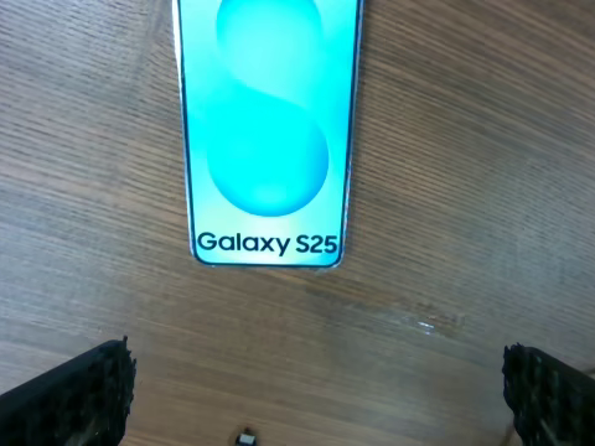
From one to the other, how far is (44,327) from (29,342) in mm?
12

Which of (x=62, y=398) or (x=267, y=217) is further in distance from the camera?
(x=267, y=217)

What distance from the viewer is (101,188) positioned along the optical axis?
0.616ft

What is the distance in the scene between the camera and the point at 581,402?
6.8 centimetres

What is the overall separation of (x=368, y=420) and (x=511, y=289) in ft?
0.38

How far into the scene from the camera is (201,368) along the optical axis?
0.22m

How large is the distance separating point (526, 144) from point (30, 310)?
0.26 metres

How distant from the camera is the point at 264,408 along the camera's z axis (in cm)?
23.4

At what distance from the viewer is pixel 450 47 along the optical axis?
16.8cm

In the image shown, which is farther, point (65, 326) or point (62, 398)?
point (65, 326)

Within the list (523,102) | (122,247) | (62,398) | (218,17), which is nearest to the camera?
(62,398)

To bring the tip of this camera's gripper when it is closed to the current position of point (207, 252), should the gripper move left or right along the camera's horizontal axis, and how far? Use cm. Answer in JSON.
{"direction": "left", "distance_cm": 4.8}

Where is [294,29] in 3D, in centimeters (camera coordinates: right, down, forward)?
(-0.1, -7.6, 15.7)

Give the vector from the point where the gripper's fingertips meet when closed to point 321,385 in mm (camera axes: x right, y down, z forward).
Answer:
(8, 60, 134)

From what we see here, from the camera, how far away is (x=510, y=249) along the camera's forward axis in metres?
0.20

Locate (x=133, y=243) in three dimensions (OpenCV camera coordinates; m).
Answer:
(-0.078, 0.010, 0.197)

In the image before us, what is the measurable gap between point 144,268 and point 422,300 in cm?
14.3

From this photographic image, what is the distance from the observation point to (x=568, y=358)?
0.745 feet

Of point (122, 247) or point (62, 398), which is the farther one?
point (122, 247)

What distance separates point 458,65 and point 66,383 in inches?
6.98

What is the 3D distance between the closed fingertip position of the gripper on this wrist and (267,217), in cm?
9.9

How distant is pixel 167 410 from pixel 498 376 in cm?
19.4

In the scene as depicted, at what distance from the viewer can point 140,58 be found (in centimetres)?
16.9

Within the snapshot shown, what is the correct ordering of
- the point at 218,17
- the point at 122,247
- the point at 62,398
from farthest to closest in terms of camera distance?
the point at 122,247
the point at 218,17
the point at 62,398

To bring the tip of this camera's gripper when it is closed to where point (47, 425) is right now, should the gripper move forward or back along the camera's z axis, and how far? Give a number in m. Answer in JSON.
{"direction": "back", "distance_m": 0.023}

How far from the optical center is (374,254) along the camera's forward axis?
0.661 ft

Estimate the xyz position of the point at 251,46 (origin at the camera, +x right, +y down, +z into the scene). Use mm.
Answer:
(-18, -70, 160)
